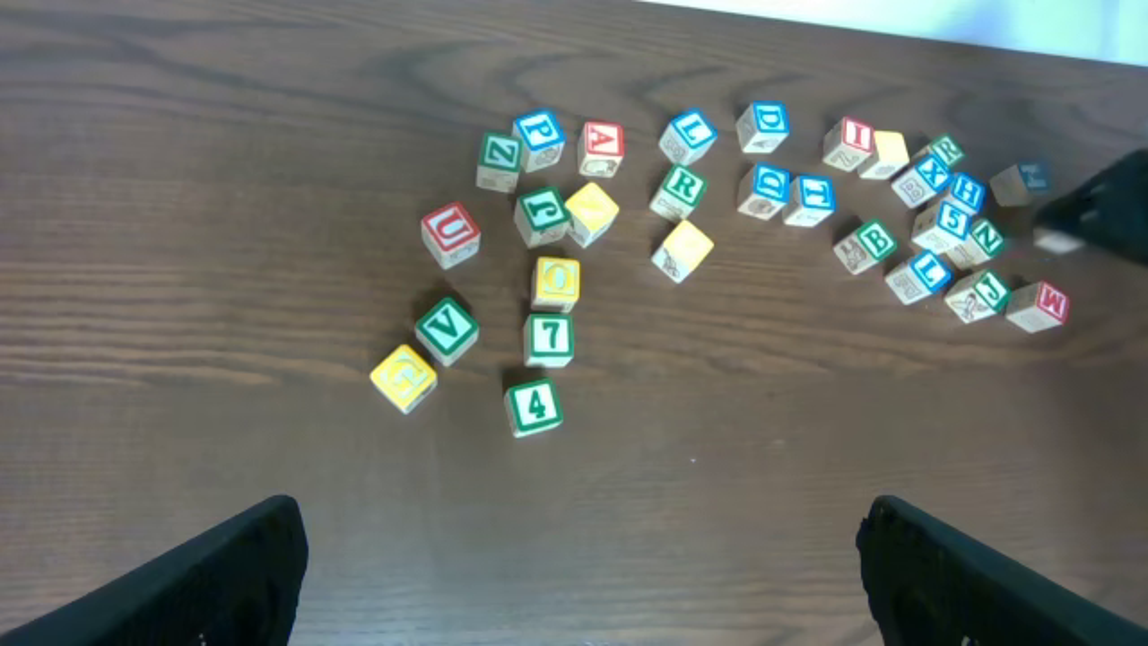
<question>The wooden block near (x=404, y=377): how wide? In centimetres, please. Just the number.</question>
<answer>3</answer>
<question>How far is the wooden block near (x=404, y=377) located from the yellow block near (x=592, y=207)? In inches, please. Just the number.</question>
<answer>7</answer>
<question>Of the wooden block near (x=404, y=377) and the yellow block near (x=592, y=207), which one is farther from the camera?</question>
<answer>yellow block</answer>
